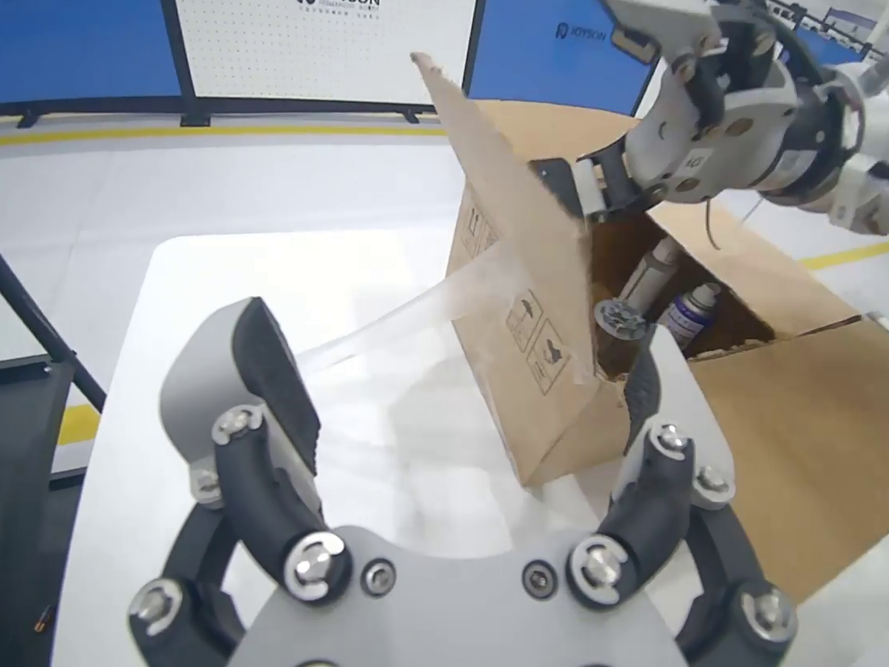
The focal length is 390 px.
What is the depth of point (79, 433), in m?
0.85
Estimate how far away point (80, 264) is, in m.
1.13
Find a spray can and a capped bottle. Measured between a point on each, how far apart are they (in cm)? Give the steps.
Spray can: pixel (689, 310), depth ≈ 38.5 cm
Capped bottle: pixel (645, 282), depth ≈ 44.7 cm
Gap in the image plane ≈ 3.5 cm
Depth gap = 44.7 - 38.5 = 6.2 cm
Straight-line distance = sqrt(gap in the image plane^2 + depth gap^2) = sqrt(3.5^2 + 6.2^2) = 7.1 cm
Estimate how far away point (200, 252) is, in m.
0.45
